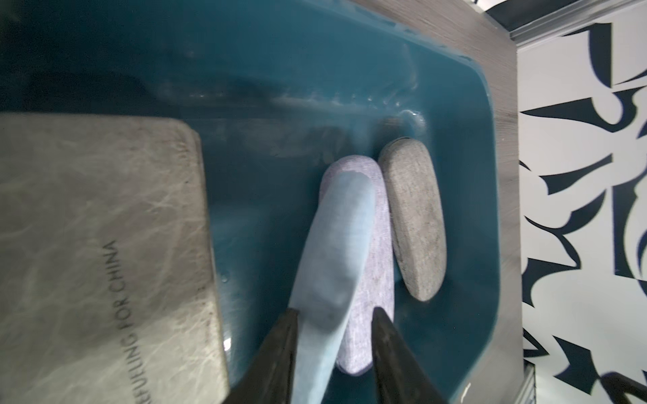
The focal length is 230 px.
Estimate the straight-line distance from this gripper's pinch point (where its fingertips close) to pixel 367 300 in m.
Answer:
0.064

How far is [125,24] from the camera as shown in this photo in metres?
0.083

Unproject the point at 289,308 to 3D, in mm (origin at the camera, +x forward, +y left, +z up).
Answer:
(99, 17, -46)

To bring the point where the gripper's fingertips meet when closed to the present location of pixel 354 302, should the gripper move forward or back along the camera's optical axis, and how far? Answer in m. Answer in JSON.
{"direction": "forward", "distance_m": 0.049}

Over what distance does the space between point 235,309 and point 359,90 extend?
6.51 inches

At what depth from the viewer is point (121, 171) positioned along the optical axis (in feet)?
0.248

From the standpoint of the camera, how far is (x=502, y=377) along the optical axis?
0.450 meters

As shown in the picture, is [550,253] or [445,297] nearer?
[445,297]

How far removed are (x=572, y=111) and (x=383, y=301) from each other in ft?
1.932

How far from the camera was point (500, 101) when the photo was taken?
1.452 ft

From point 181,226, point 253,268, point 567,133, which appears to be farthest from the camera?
point 567,133

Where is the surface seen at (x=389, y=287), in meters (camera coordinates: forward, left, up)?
(0.167, -0.045, -0.064)

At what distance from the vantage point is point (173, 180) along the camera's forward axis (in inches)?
3.30

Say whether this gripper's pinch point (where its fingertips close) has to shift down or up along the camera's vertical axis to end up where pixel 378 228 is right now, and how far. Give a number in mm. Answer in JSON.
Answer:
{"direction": "up", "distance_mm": 29}

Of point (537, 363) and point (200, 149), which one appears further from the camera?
point (537, 363)

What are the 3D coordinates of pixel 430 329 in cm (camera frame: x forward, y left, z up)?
(22.1, -10.1, -12.2)

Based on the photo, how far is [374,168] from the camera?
0.156 meters

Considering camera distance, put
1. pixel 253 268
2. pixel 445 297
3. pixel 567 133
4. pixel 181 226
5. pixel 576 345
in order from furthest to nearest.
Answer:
pixel 576 345 → pixel 567 133 → pixel 445 297 → pixel 253 268 → pixel 181 226

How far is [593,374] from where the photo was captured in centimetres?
49.2

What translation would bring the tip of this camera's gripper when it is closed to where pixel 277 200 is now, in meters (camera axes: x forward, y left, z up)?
(0.058, 0.034, 0.048)

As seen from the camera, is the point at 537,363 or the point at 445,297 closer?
the point at 445,297

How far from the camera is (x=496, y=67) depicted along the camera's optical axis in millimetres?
427

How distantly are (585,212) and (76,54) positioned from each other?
2.435ft

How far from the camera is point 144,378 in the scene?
0.077 meters

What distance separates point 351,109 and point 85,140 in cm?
15.4

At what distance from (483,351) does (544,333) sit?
549 millimetres

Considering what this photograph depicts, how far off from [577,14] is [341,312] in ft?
2.281
